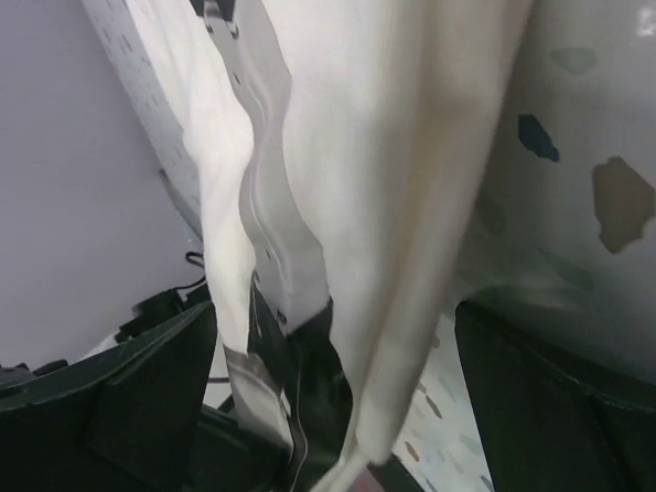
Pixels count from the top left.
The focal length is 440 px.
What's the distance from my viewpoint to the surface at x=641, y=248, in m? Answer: about 0.08m
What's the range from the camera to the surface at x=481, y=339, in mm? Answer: about 123mm
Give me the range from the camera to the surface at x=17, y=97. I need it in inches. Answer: about 23in
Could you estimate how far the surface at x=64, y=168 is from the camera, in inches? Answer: about 26in
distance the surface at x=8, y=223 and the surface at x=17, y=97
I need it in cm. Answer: about 19cm
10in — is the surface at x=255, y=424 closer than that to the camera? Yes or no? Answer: yes
